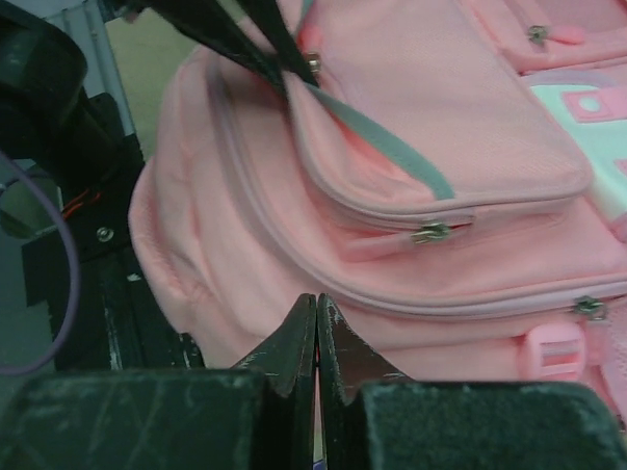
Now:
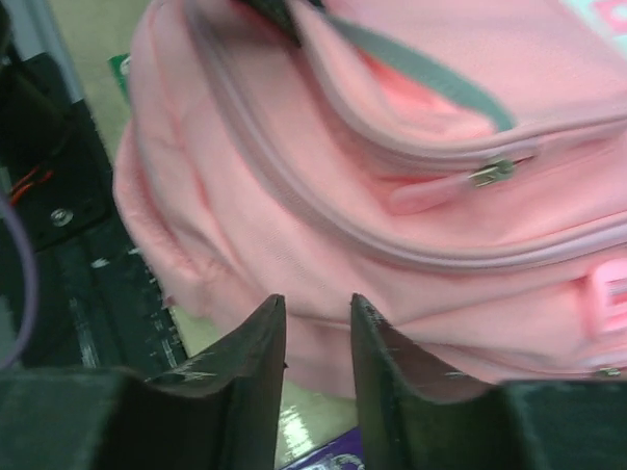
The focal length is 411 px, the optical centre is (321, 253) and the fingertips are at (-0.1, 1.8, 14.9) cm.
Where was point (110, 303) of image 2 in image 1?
[139, 314]
